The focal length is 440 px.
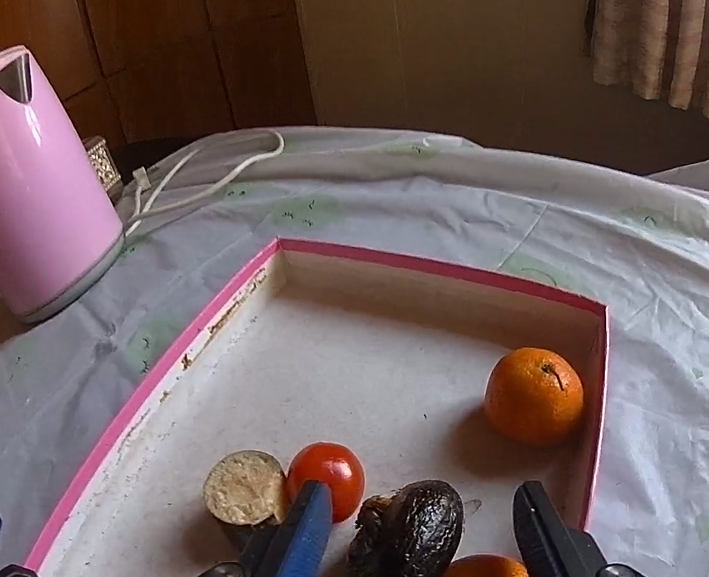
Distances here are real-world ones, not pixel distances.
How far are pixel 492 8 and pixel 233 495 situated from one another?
4.256 ft

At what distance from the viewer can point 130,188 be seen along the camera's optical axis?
20.23 inches

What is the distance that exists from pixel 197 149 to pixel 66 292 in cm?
28.0

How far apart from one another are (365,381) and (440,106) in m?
1.305

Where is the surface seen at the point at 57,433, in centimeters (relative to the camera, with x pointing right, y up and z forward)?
(-18.7, -7.6, 21.5)

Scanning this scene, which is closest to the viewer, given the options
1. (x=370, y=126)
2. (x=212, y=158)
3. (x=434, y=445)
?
(x=434, y=445)

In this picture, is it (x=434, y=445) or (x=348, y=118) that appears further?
(x=348, y=118)

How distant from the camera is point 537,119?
1.110m

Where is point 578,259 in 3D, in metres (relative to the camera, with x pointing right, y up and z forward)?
(0.140, 0.023, 0.252)

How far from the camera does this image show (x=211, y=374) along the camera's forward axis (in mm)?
221

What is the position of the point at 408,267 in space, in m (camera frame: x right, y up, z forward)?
(0.028, 0.011, 0.228)

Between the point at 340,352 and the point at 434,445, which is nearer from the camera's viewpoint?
the point at 434,445

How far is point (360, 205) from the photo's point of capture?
1.097 ft

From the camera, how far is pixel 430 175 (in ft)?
1.158

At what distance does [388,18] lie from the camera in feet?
4.108

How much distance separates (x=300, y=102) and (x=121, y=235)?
141.2 centimetres

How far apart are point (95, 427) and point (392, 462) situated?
170mm

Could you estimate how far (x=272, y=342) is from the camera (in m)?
0.232

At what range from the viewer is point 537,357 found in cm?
15.8

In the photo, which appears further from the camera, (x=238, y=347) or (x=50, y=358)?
(x=50, y=358)

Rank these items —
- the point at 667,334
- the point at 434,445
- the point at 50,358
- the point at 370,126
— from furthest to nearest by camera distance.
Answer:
the point at 370,126
the point at 50,358
the point at 667,334
the point at 434,445

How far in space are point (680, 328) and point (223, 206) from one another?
365 mm

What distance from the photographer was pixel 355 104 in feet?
5.075
